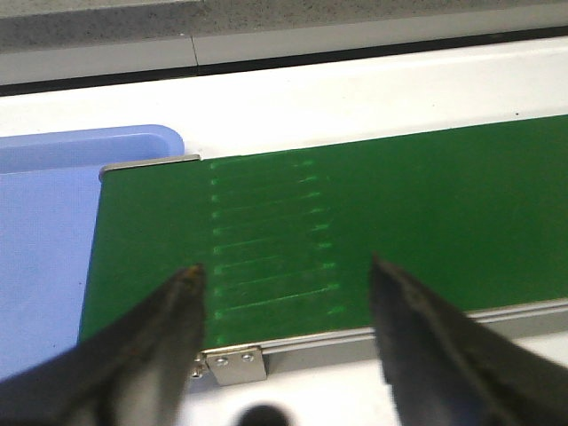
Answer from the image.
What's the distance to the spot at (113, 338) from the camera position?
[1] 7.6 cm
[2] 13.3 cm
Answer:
[1]
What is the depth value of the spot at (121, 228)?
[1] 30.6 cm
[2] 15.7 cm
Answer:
[1]
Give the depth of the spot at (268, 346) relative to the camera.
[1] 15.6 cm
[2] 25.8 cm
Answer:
[2]
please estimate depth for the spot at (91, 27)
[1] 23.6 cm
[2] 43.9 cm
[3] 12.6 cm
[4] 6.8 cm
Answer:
[2]
